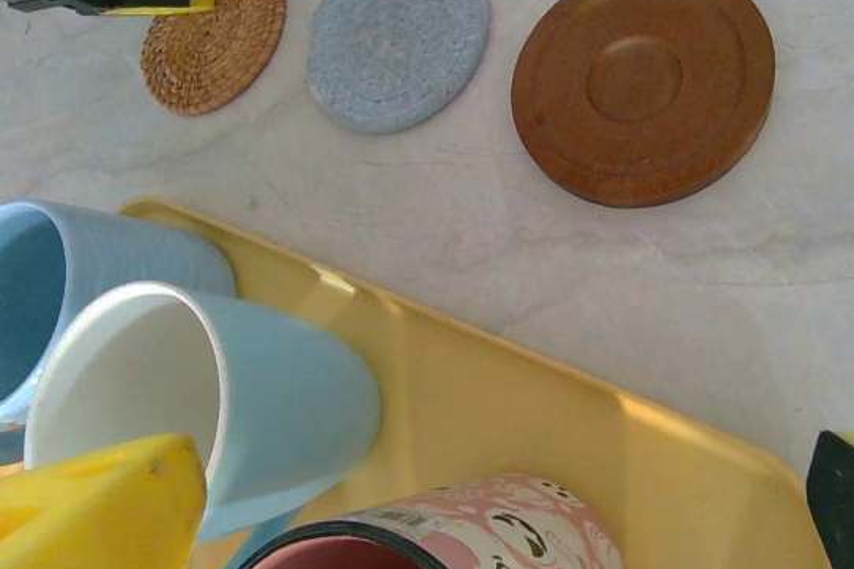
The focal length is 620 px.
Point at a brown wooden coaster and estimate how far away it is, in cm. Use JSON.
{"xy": [642, 87], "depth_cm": 26.0}
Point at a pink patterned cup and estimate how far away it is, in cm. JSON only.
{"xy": [509, 541], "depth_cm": 15.5}
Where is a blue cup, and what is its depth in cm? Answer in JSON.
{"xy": [48, 292], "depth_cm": 30.4}
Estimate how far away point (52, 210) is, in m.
0.250
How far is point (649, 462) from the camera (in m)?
0.225
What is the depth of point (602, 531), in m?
0.213
